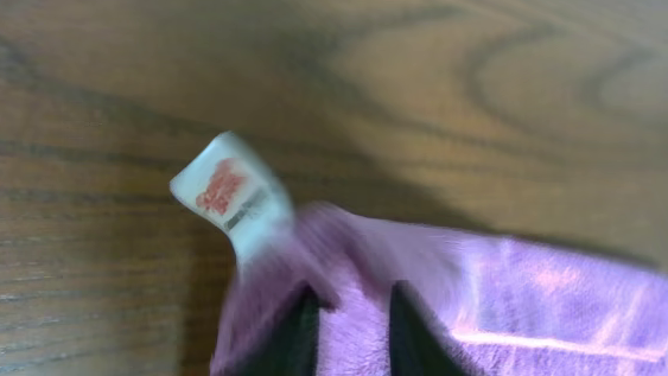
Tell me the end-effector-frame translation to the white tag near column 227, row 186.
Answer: Left by 4.4 centimeters, up by 0.3 centimeters, forward by 5.1 centimeters
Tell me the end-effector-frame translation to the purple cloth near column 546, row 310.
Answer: Right by 10.6 centimeters, down by 8.9 centimeters, forward by 7.9 centimeters
